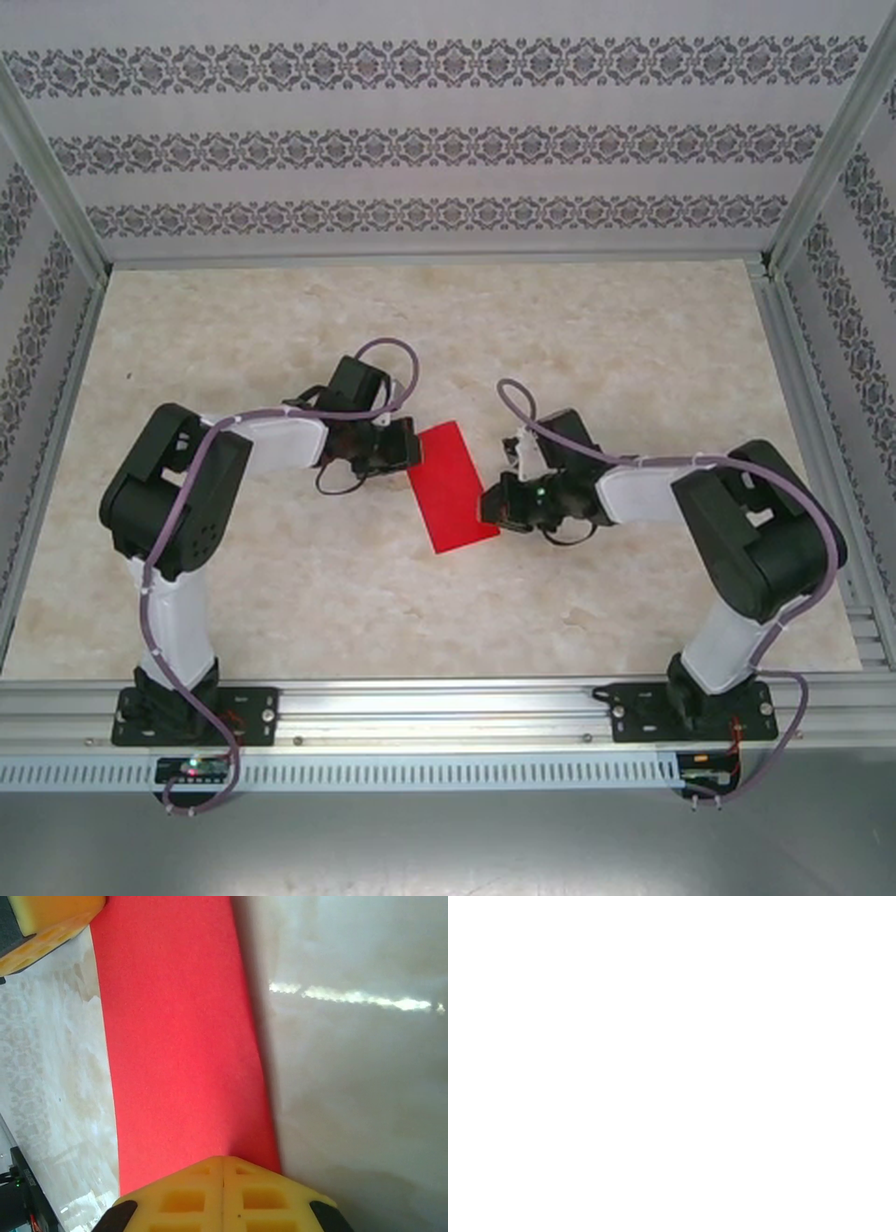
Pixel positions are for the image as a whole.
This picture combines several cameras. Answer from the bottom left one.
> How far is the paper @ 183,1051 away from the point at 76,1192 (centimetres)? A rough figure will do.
21 cm
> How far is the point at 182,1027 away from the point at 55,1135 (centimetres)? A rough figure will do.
22 cm
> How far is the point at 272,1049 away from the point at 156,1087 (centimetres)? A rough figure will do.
6 cm
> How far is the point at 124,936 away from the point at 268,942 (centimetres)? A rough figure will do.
7 cm
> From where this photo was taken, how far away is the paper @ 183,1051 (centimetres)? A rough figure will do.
10 cm
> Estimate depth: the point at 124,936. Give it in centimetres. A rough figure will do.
11 cm
